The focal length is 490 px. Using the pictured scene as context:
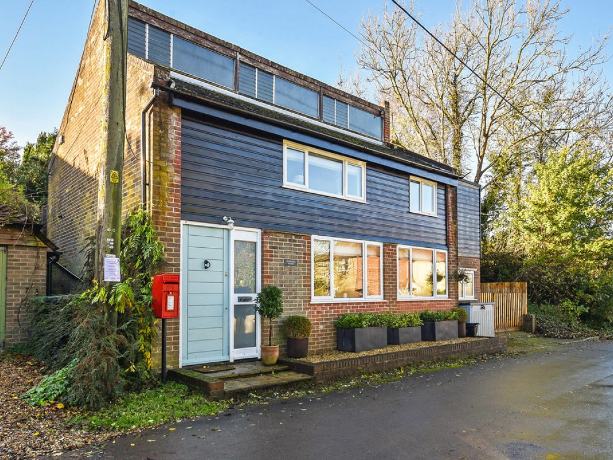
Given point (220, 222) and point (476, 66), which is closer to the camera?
point (220, 222)

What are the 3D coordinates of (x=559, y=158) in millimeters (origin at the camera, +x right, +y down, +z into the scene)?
(10433, -2953, 20394)

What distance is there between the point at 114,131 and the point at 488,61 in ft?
72.8

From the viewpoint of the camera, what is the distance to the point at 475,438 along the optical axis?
5.67 m

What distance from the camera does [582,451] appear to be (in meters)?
5.22

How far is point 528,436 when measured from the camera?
18.9ft

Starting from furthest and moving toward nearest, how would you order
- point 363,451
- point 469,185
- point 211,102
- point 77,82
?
1. point 469,185
2. point 77,82
3. point 211,102
4. point 363,451

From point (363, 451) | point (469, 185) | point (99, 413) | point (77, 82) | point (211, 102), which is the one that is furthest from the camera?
point (469, 185)

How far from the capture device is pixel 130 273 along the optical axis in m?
8.01

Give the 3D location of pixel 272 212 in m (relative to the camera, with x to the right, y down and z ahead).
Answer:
(-0.71, -0.36, 10.13)

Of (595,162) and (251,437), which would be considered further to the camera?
(595,162)

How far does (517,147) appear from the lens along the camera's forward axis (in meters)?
25.0

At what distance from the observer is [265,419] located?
6.35 m

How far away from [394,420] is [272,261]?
4.37m

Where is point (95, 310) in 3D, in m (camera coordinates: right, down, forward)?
(-2.88, 1.09, 6.67)

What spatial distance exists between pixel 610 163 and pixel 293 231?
17.0 metres

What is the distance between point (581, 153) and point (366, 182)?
512 inches

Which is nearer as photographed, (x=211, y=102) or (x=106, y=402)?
(x=106, y=402)

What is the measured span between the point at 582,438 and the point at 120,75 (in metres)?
7.52

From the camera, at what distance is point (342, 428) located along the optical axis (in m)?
6.03

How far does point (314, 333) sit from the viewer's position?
10658 millimetres

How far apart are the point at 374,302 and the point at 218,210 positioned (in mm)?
5177

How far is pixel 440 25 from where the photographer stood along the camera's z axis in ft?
82.6
